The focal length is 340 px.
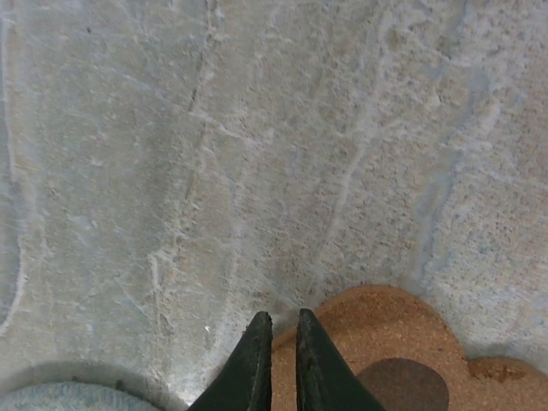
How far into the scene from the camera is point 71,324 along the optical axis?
0.112 meters

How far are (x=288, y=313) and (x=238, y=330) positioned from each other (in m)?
0.017

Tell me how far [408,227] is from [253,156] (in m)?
0.049

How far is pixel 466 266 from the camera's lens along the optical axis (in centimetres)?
9.6

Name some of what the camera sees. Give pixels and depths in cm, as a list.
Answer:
- cork paw-print coaster [385,343]: 9.7 cm

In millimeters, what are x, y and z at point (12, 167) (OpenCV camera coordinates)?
(-83, -12, 103)

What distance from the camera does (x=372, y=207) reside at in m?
0.095

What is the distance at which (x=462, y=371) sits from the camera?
0.315 feet

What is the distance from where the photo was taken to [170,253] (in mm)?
104

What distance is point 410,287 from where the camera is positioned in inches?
3.88

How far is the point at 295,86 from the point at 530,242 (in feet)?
0.258

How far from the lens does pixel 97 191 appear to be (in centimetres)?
10.2

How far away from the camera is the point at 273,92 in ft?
0.301

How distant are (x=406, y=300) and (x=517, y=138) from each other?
53 millimetres

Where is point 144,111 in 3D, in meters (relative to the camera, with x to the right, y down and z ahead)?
(-0.038, -0.027, 0.096)

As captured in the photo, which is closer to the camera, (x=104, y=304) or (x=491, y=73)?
(x=491, y=73)
